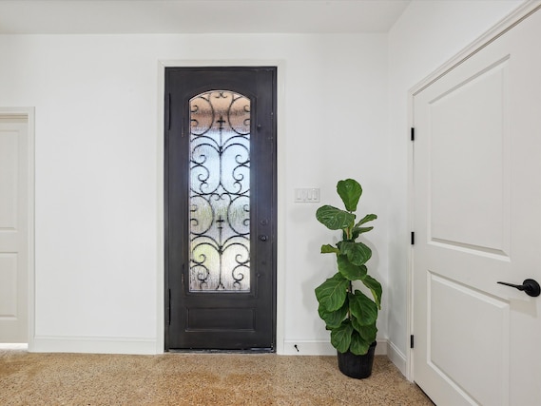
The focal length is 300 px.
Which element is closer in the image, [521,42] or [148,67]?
[521,42]

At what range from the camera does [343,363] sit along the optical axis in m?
2.13

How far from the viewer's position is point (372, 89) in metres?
2.46

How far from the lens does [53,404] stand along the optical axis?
1.76m

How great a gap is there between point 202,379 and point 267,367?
478mm

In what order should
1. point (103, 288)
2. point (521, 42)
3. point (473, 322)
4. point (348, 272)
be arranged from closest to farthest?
point (521, 42)
point (473, 322)
point (348, 272)
point (103, 288)

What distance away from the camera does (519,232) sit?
1.27 m

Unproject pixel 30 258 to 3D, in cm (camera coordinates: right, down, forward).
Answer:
(-197, 45, 237)

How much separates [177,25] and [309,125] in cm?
130

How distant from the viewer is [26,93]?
93.8 inches

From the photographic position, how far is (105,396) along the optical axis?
1836 millimetres

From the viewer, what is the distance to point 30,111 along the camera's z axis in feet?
7.78

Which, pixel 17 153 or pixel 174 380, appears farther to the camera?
pixel 17 153

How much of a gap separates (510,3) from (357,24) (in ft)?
4.00

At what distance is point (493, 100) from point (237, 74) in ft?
5.74

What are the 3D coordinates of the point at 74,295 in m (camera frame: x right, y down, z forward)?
(-1.61, 0.76, 2.39)

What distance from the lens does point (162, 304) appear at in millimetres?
2399

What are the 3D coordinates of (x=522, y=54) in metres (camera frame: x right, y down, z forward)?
(1.02, -0.60, 1.25)

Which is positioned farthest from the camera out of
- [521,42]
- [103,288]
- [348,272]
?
[103,288]

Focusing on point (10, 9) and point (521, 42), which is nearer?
point (521, 42)

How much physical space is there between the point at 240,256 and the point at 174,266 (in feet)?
1.79

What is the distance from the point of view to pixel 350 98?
96.8 inches

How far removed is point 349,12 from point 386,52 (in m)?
0.49
